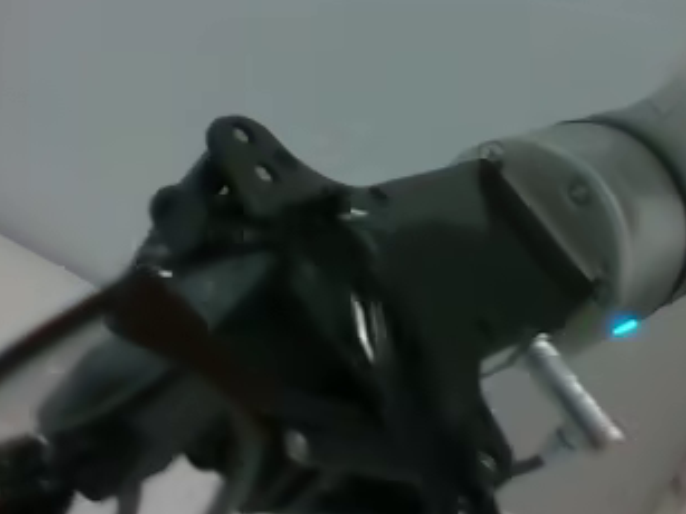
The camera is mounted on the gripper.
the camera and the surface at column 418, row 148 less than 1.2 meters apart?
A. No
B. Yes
B

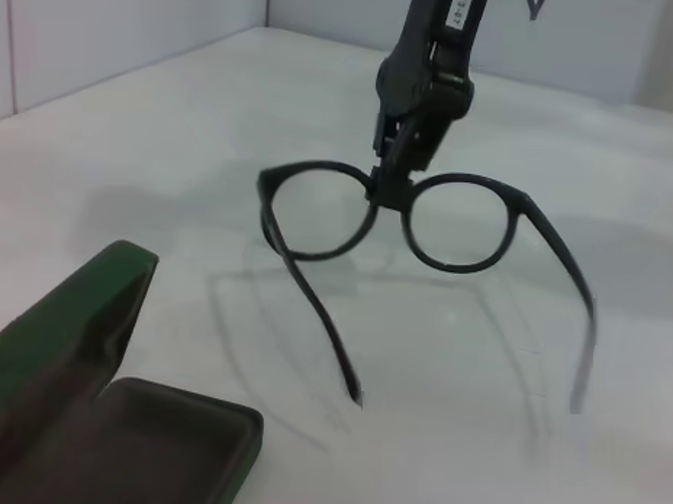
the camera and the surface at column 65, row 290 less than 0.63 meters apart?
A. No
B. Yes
B

